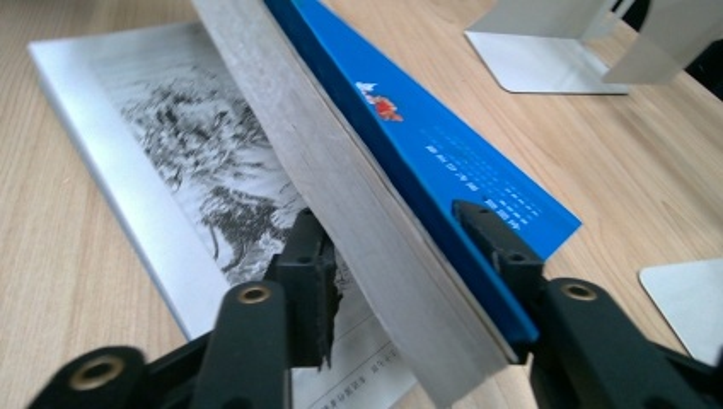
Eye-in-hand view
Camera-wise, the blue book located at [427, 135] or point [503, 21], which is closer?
The blue book located at [427, 135]

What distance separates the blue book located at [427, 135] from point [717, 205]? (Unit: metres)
0.225 m

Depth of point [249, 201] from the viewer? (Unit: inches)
6.7 in

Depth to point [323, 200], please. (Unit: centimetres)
8.7 cm

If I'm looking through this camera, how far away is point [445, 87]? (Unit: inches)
10.9 in

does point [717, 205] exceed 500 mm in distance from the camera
No

